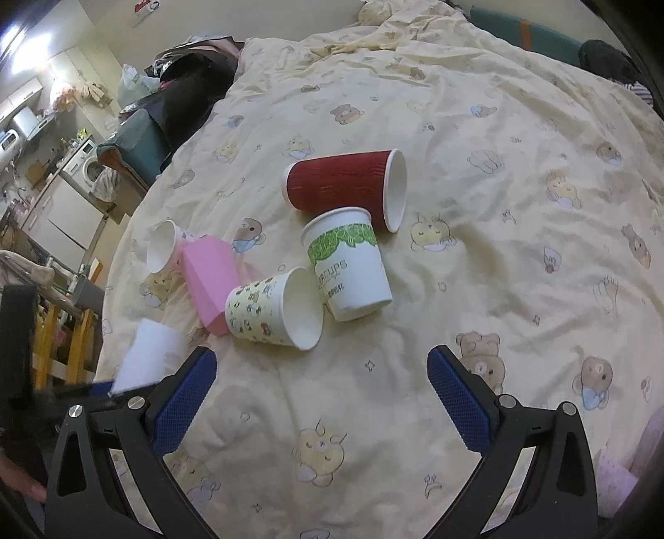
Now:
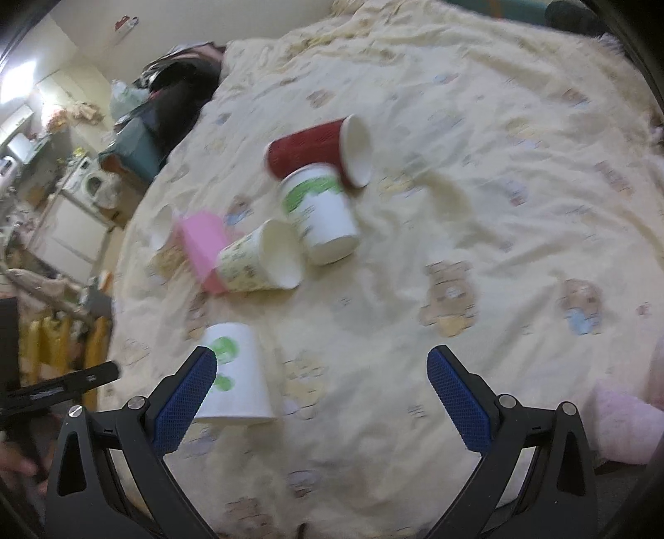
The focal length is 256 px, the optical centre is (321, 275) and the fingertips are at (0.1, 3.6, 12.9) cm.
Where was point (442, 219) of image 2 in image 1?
[476, 280]
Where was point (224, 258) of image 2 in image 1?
[235, 306]
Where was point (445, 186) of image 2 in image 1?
[483, 246]
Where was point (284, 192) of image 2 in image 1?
[312, 234]
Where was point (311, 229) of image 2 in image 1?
[342, 287]
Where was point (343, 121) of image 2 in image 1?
[387, 158]
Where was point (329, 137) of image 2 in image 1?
[367, 174]
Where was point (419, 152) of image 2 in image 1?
[456, 199]
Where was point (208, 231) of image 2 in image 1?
[215, 263]
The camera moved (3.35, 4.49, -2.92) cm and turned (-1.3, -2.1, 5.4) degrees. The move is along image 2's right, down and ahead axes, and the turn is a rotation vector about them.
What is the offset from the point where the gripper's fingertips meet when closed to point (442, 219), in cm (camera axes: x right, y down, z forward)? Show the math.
In image 1: (476, 280)
Lens distortion: too large to triangulate
Depth ~ 23.3 cm
Right of the camera ~ 12.2 cm
Down from the camera ~ -5.7 cm
From the fingertips = (right, down, depth) - fingertips = (12.2, -5.7, 23.3) - (0.1, 3.6, 12.9) = (12.1, -9.3, 10.4) cm
If I closed now, would that point be between the fingertips? no
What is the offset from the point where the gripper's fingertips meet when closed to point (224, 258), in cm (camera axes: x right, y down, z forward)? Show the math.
In image 1: (235, 306)
Lens distortion: small
Corrected for the turn = (235, 306) rotated by (1.3, 2.1, -5.4) degrees = (248, 307)
Disparity in y = 307 - 258 = 49 px
Pixels from centre = 307 - 275 = 32 px
Depth = (focal length * move down - pixels from centre * move ahead) / disparity = (256 * 4.49 - 32 * (-2.92)) / 49 = (1149.44 - (-93.44)) / 49 = 1242.88 / 49 = 25.4 cm
Right of the camera ~ -10.1 cm
Down from the camera ~ -1.8 cm
From the fingertips = (right, down, depth) - fingertips = (-10.1, -1.8, 25.4) - (0.1, 3.6, 12.9) = (-10.2, -5.4, 12.5) cm
If I closed now, would that point be between the fingertips? no
